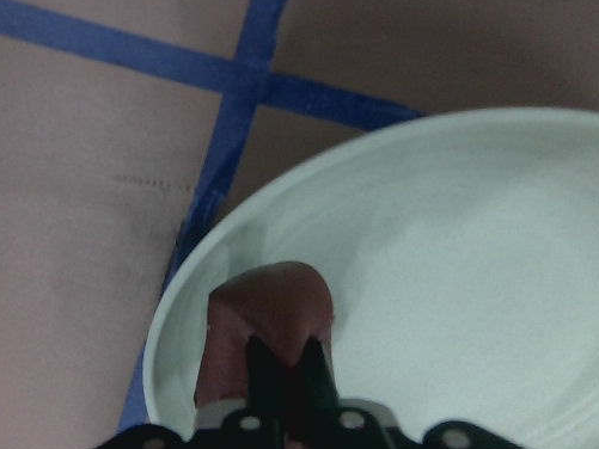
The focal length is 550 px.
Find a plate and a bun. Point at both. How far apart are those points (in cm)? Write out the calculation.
Plate: pixel (453, 272), depth ≈ 18.3 cm
Bun: pixel (268, 308), depth ≈ 14.5 cm
Offset in the image plane ≈ 6.3 cm
Depth offset = 18.3 - 14.5 = 3.8 cm
Total distance = √(offset in the image plane² + depth offset²) = √(6.3² + 3.8²) = 7.4 cm
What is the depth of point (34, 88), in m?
0.154
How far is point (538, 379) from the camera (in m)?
0.211
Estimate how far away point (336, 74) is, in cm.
15.3
